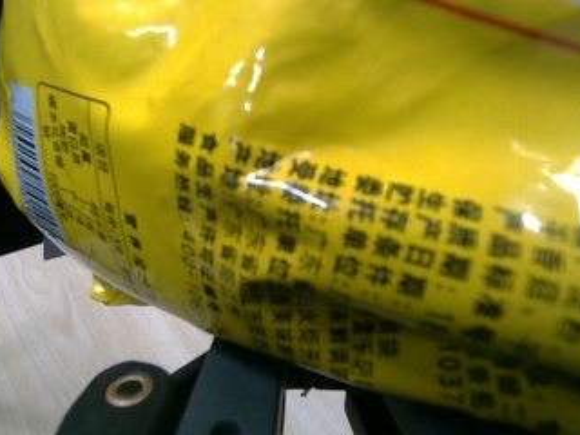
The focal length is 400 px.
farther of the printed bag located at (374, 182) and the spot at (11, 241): the spot at (11, 241)
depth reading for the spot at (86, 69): 5.8 cm
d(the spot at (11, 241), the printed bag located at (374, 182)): 42.3 cm
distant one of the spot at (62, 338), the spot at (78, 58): the spot at (62, 338)
